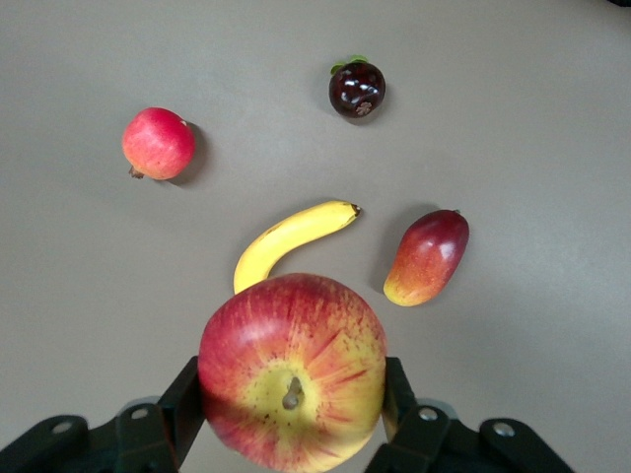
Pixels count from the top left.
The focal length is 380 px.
The distance of the apple seen at (291, 366) from the banana seen at (291, 237) is about 31.4 cm.
Seen from the camera, pixel (516, 245) lies at a depth of 44.6 cm.
From the viewpoint of this photo, the apple seen at (291, 366) is 12.7 cm away.
From pixel (69, 431) to pixel (516, 245) it is 45.8 cm.
